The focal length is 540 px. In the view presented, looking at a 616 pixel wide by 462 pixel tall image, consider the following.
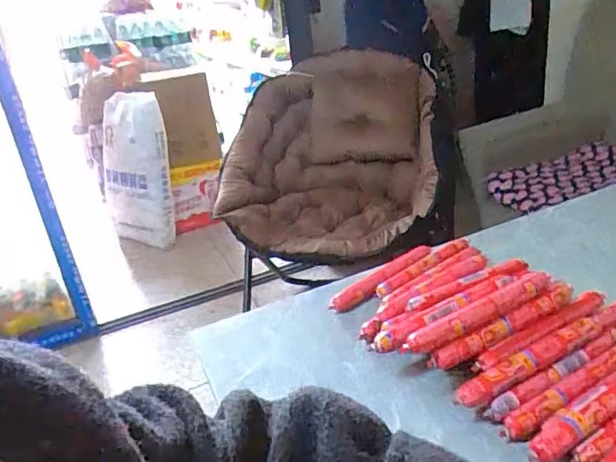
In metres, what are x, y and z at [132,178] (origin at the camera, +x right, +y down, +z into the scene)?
(-0.768, -0.232, 2.400)

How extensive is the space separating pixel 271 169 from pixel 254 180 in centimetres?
6.9

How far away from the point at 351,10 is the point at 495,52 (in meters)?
0.405

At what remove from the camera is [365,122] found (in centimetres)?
160.8

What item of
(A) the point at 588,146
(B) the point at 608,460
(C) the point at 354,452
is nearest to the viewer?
(C) the point at 354,452

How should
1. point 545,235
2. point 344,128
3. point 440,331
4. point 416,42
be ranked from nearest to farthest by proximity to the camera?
point 440,331 < point 545,235 < point 416,42 < point 344,128

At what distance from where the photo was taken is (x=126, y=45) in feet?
7.059

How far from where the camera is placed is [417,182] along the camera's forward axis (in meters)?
1.501

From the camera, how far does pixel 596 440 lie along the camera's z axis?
375 millimetres

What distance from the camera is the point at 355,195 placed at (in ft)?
5.304

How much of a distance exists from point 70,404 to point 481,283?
39.8 cm

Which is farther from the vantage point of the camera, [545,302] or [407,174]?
[407,174]

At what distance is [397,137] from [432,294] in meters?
1.136

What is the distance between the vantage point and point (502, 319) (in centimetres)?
45.8

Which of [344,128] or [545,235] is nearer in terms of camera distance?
[545,235]

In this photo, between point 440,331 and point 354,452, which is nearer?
point 354,452

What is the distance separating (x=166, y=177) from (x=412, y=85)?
1.264 meters

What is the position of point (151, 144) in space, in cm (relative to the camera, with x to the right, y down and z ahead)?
(-62.9, -35.0, 220.6)

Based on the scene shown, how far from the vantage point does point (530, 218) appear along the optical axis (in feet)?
2.279

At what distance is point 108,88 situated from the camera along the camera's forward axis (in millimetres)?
2202

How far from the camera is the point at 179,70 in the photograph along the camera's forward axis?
2.246 m

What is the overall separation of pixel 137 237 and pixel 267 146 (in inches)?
48.13

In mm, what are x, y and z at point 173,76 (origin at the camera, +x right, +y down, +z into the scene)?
(-548, -633, 2236)
